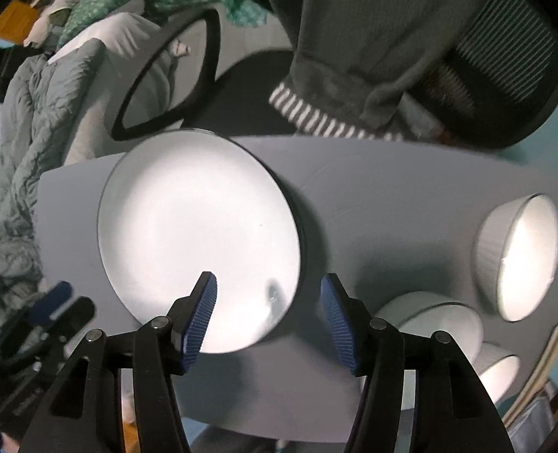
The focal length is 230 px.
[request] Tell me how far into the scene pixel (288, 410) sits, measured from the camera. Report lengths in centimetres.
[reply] 21.5 centimetres
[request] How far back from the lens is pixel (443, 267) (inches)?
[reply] 6.7 inches
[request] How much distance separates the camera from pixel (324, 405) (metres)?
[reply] 0.207 metres
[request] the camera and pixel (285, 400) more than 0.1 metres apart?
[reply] yes
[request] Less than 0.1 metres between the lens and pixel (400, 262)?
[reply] no
